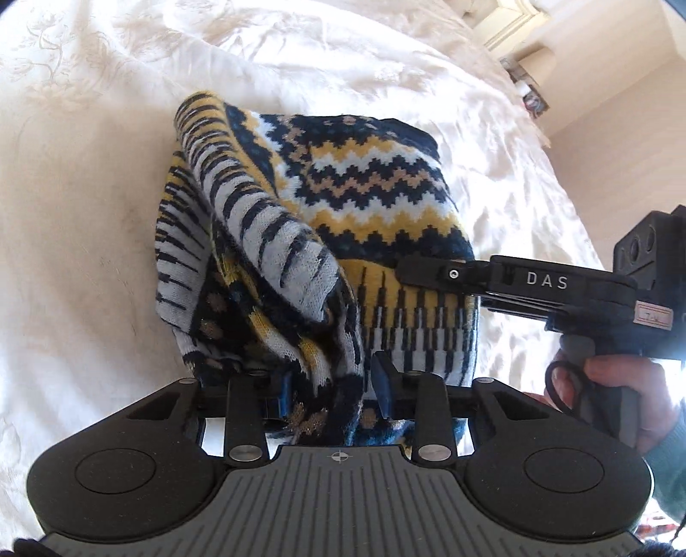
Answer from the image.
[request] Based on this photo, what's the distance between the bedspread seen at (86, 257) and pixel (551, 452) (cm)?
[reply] 22.9 cm
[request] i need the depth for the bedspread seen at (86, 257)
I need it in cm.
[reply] 14.8 cm
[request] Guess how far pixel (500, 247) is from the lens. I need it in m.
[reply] 0.430 m
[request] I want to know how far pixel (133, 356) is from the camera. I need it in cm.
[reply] 15.1 cm
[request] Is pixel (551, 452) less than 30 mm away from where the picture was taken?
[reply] No
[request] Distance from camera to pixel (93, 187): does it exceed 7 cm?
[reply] Yes
